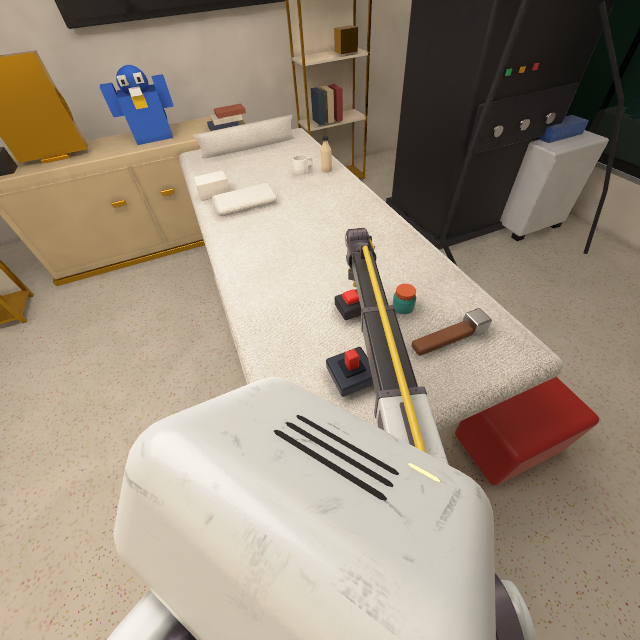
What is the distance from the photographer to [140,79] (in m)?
2.211

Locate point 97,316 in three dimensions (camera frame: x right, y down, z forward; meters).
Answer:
(-1.676, -0.026, 2.525)

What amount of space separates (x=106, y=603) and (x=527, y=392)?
2.012 meters

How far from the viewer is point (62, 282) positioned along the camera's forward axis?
9.149 ft

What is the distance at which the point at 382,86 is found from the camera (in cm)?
364.2

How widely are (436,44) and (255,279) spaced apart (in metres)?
1.990

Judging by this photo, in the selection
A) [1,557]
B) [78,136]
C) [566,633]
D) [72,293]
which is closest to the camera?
[566,633]

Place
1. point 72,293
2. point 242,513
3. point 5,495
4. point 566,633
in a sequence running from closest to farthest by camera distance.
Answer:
point 242,513 < point 566,633 < point 5,495 < point 72,293

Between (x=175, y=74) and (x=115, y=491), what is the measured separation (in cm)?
324.1

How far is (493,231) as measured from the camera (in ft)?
9.542

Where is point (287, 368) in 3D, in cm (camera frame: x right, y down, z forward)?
(-11.1, 16.6, 114.5)

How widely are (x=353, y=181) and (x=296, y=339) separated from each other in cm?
123.2

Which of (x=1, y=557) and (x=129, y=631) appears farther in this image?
(x=1, y=557)

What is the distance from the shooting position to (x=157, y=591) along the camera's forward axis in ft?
0.333

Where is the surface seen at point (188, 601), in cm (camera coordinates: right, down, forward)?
(-3.7, 8.0, 9.5)

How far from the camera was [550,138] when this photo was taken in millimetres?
2360

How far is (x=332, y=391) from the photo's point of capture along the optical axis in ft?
3.529

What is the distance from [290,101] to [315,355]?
3.238 meters

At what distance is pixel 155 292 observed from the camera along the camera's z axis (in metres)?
2.667

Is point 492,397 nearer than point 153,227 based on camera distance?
Yes

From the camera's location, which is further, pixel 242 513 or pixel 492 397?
pixel 492 397

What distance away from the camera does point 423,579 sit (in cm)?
8.2

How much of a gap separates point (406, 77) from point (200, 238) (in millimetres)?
2089
